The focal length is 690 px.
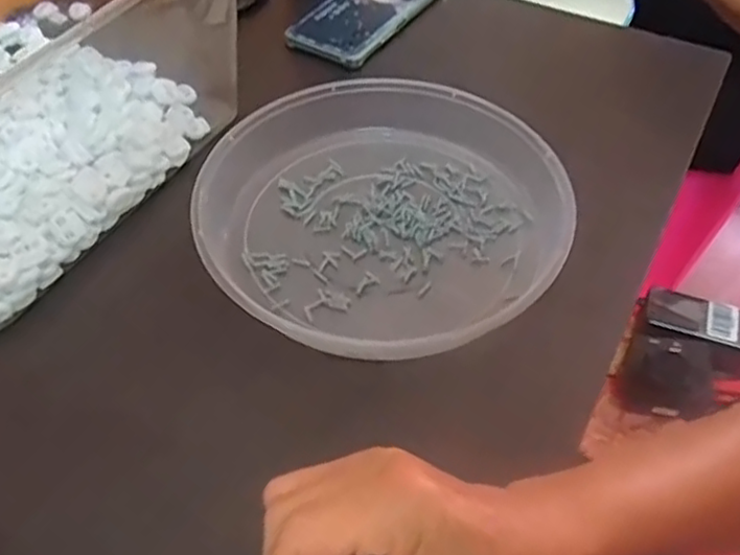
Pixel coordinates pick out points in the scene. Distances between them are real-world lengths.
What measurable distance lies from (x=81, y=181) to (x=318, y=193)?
15.8 centimetres

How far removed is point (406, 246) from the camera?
454mm

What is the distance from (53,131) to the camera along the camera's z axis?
1.640 feet

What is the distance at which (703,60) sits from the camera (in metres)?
0.605

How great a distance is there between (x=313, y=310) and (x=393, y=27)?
1.044ft

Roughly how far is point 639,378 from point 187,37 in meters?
0.550

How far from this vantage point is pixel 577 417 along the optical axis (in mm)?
436

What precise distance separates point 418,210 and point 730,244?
123.4 centimetres

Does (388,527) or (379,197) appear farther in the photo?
(379,197)

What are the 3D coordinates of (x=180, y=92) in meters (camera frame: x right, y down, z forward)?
(-0.154, -0.150, 0.560)

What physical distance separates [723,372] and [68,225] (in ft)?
2.077

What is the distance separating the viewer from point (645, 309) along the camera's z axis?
0.758 meters

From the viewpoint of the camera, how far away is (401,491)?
237 mm

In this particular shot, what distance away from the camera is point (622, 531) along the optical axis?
0.907 ft

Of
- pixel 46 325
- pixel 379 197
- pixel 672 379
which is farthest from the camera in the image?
pixel 672 379

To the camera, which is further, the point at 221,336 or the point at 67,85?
the point at 67,85

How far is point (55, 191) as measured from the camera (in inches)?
17.50

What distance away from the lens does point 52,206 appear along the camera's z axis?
438 millimetres

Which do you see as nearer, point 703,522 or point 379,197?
point 703,522

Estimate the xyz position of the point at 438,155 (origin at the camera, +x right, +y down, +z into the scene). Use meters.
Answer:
(0.051, -0.091, 0.513)

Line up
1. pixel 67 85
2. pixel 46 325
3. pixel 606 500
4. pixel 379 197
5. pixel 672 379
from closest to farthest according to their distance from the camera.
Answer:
pixel 606 500
pixel 46 325
pixel 379 197
pixel 67 85
pixel 672 379

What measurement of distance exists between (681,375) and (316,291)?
449 millimetres

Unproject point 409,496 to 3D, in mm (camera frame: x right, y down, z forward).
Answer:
(14, 76, 237)
